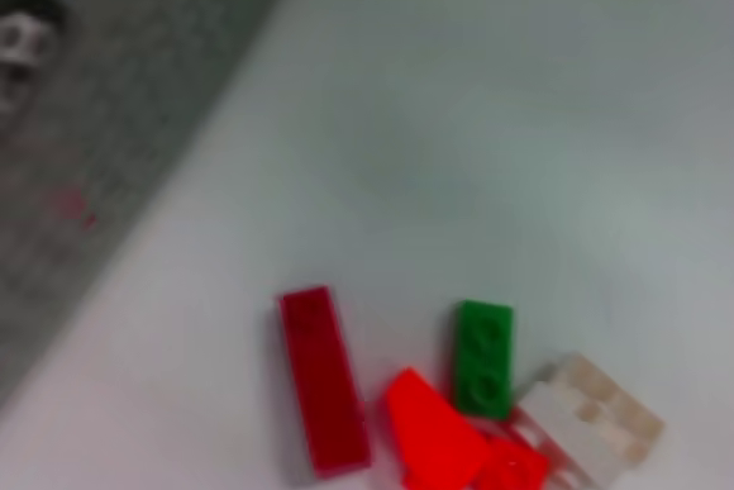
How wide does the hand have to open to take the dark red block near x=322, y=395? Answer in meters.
0.015
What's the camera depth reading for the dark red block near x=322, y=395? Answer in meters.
0.201
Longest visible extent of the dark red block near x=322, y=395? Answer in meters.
0.049
